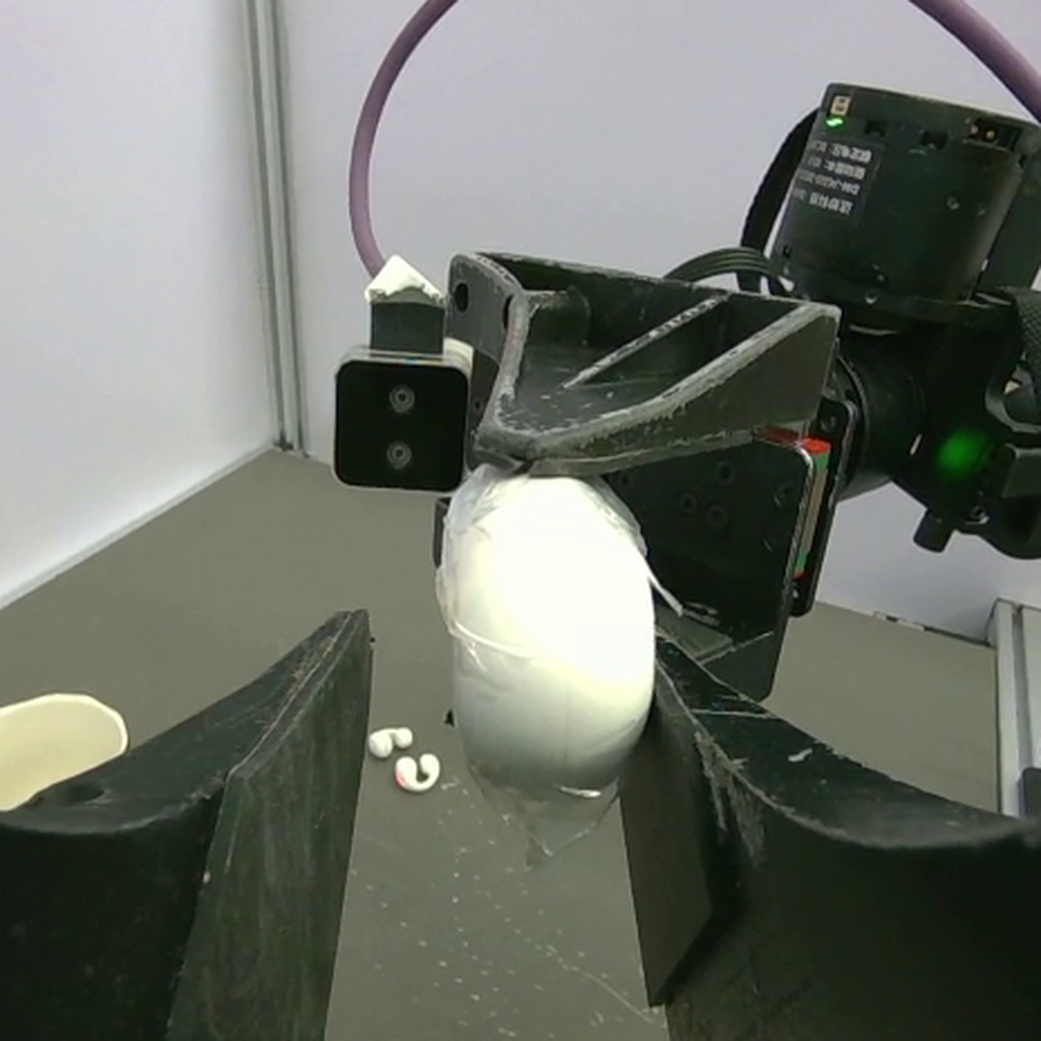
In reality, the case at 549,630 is 26 millimetres wide.
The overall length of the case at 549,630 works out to 46 millimetres.
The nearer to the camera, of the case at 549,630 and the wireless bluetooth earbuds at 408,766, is the case.
